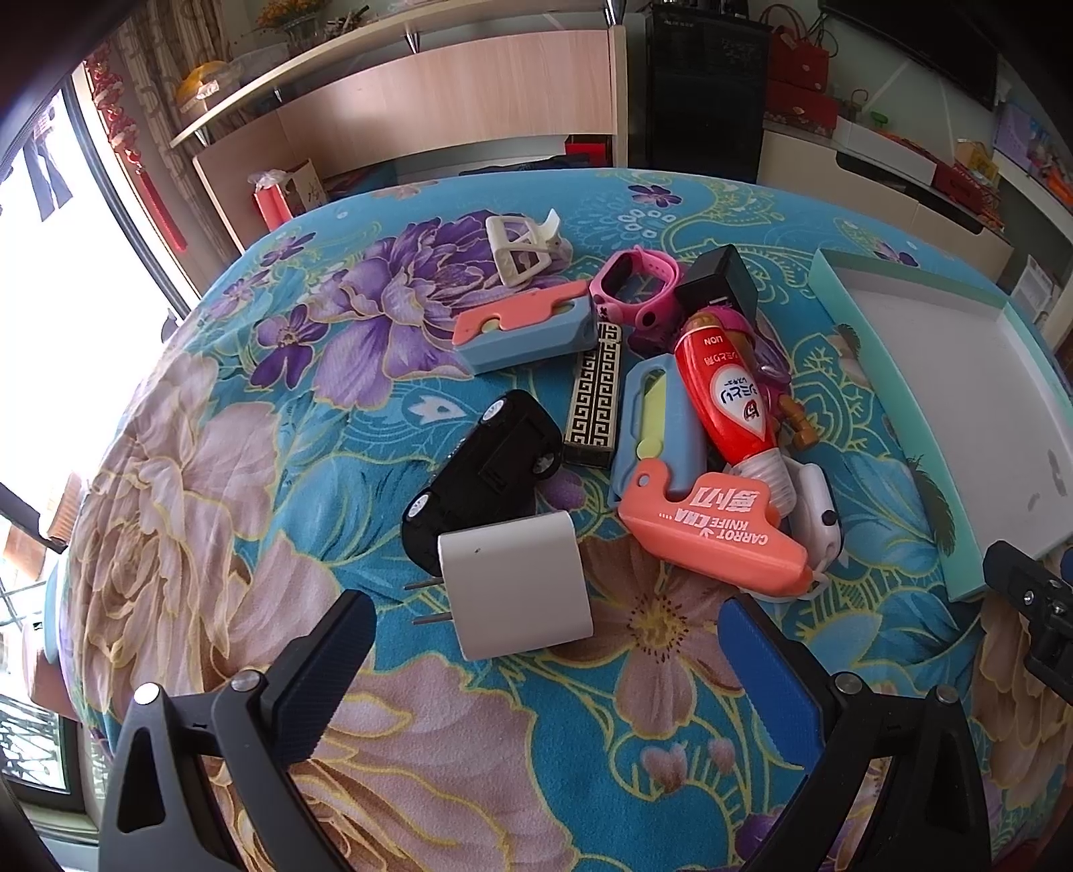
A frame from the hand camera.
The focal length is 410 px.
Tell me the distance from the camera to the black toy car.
0.15 metres

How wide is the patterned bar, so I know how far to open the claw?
0.02 metres

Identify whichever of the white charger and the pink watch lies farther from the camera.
the pink watch

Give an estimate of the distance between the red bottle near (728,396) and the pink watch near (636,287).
0.13 metres

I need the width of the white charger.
0.04 metres

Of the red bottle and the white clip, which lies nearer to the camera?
the red bottle

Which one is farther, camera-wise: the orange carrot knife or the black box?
the black box

